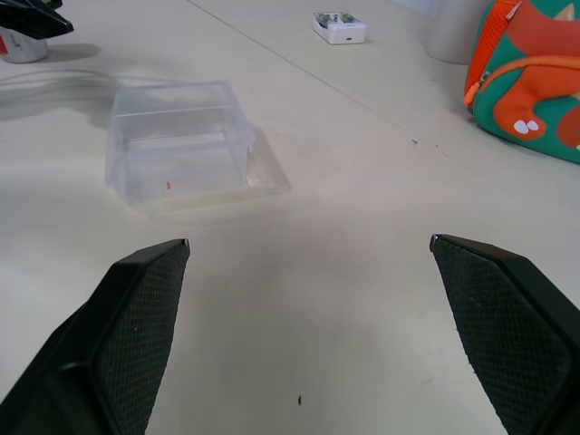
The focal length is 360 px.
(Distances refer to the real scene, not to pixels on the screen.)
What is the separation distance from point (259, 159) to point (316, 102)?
13.0cm

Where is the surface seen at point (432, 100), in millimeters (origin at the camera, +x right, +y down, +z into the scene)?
(186, -142, 437)

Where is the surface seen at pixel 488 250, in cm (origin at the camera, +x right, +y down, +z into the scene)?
(4.8, 0.8, 8.1)

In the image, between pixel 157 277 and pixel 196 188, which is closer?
pixel 157 277

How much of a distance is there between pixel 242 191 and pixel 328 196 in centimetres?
7.0

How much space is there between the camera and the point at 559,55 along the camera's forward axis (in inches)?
12.83

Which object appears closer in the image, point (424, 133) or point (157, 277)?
point (157, 277)

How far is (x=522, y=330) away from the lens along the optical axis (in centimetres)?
6.5

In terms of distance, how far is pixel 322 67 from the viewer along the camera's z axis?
48.2 centimetres

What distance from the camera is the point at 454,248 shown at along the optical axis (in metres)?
0.091

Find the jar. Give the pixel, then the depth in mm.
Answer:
(23, 45), 403 mm

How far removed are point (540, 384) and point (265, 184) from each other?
0.824ft

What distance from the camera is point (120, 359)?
60 millimetres

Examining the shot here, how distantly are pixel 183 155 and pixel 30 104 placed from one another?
18.2 centimetres

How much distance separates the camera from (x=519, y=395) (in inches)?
2.56

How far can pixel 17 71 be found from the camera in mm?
403

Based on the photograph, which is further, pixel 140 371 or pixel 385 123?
pixel 385 123

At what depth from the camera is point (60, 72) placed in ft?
1.347
